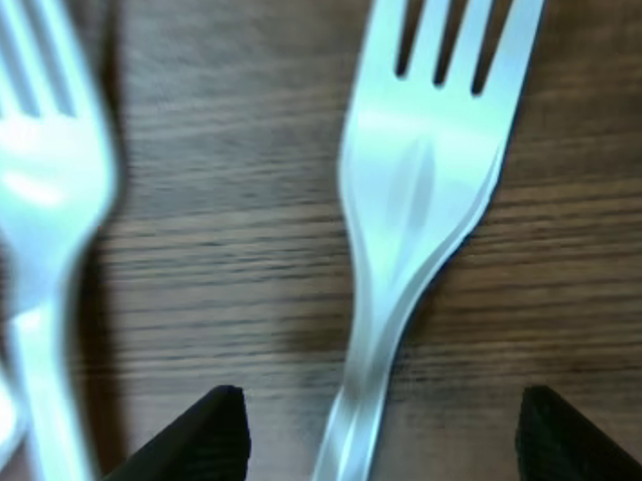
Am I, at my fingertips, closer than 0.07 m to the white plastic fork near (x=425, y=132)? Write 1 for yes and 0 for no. 1
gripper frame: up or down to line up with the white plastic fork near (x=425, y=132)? up
